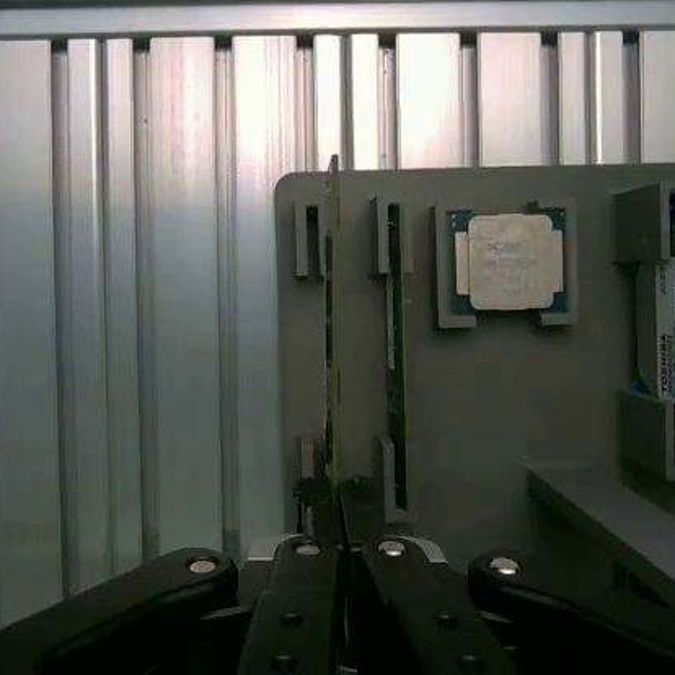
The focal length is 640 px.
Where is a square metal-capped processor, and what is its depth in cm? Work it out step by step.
Position in the image: (514, 247)
Endpoints: (468, 261), (563, 261)
Apparent span = 563 − 468 = 95 px
True span ≈ 4.4 cm
Distance = focal length × true span ÷ apparent span = 640 × 4.4 ÷ 95 = 29.6 cm
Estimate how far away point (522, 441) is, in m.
0.30
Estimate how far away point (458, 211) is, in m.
0.29
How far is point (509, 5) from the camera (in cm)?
31.2
